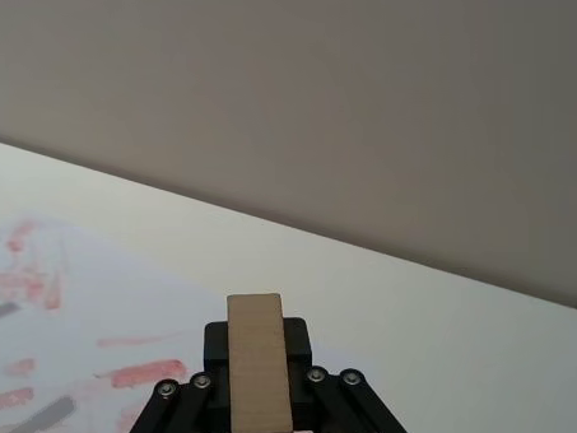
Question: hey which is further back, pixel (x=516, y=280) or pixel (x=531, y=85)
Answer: pixel (x=516, y=280)

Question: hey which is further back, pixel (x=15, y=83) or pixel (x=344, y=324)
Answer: pixel (x=15, y=83)

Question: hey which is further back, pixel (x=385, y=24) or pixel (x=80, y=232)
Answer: pixel (x=80, y=232)

